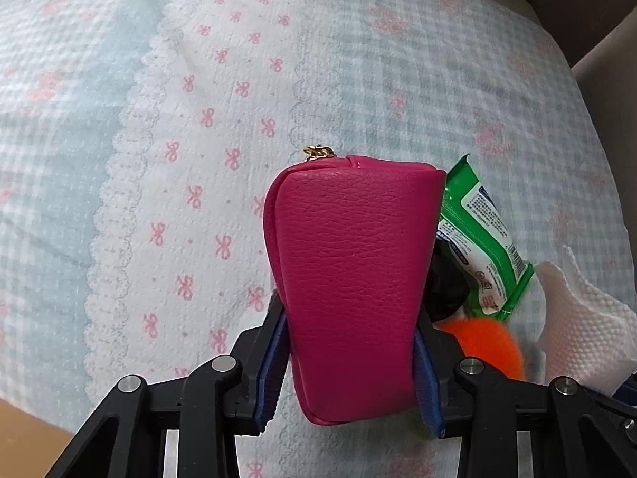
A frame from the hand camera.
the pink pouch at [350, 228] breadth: 5 centimeters.
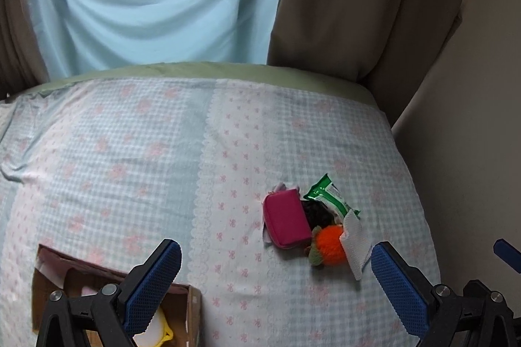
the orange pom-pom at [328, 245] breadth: 4 centimeters.
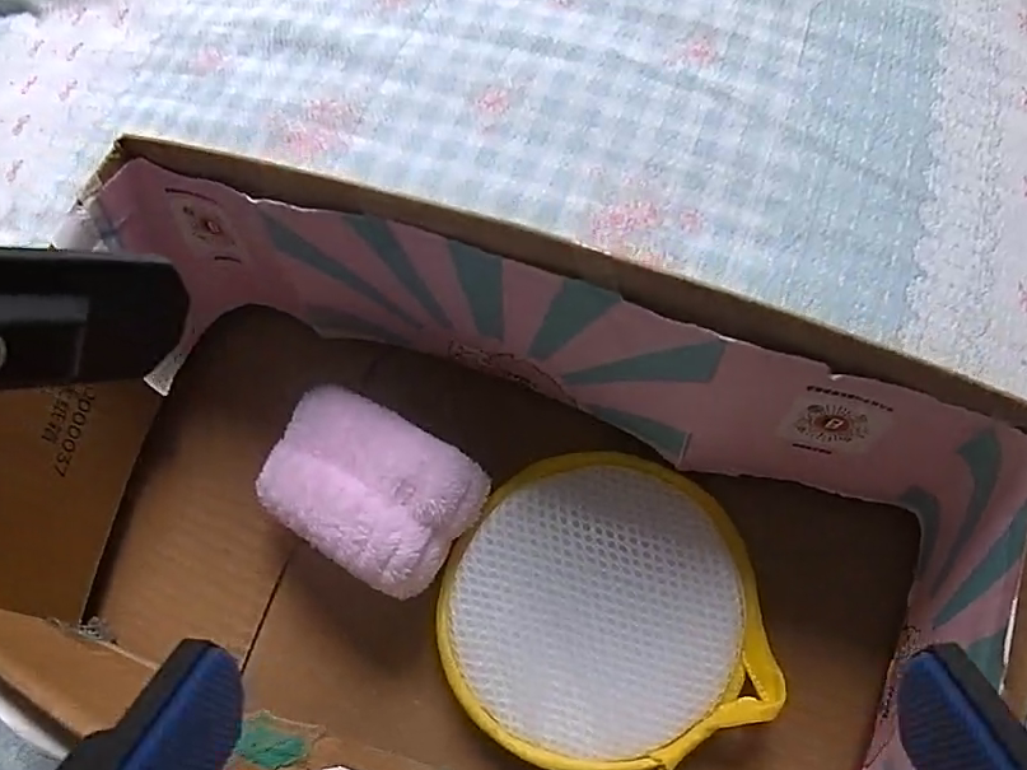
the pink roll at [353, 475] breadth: 5 centimeters.
